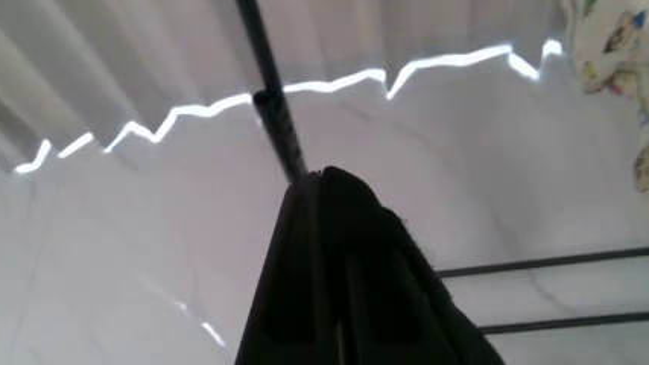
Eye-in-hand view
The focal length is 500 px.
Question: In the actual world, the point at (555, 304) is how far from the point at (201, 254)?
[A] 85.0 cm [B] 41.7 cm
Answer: [A] 85.0 cm

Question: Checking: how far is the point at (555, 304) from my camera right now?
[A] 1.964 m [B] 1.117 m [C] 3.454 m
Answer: [B] 1.117 m

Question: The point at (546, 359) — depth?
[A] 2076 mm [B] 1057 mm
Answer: [B] 1057 mm

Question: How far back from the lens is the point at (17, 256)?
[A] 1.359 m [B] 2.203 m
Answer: [A] 1.359 m

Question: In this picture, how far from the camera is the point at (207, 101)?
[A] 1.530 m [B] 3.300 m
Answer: [A] 1.530 m

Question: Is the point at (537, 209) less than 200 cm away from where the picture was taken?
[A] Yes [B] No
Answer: [A] Yes

